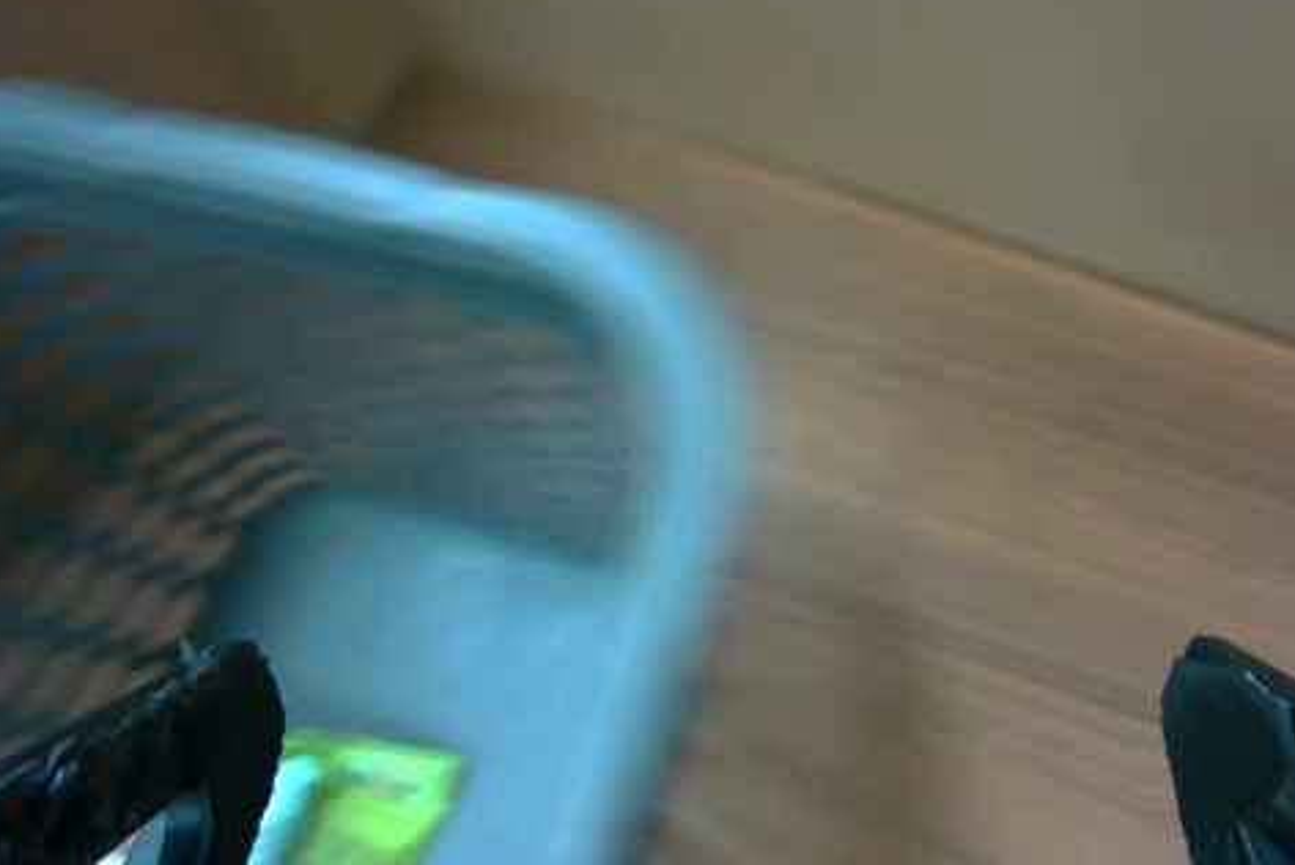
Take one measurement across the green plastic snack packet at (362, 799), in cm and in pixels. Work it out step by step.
Real size ≈ 5.9 cm
Endpoints: (311, 799), (451, 799)
Size in the image = 451 − 311 = 140 px
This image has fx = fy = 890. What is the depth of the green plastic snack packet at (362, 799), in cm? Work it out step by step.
Depth = focal length × real size / size in the image = 890 × 5.9 / 140 = 37.5 cm
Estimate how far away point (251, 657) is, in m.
0.090
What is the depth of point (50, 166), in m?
0.238
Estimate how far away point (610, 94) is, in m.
0.612
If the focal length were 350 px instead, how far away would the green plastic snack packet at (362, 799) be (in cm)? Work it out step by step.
Depth = focal length × real size / size in the image = 350 × 5.9 / 140 = 14.8 cm
